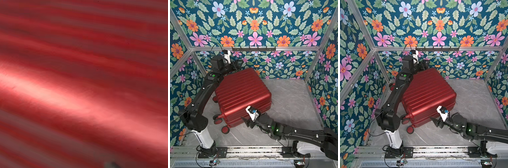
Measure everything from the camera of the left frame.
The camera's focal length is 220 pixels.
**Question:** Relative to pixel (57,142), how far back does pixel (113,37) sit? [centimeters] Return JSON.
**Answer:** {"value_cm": 3.1}

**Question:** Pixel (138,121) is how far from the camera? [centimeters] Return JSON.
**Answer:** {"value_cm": 16.0}

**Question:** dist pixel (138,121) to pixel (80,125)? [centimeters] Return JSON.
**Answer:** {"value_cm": 3.6}

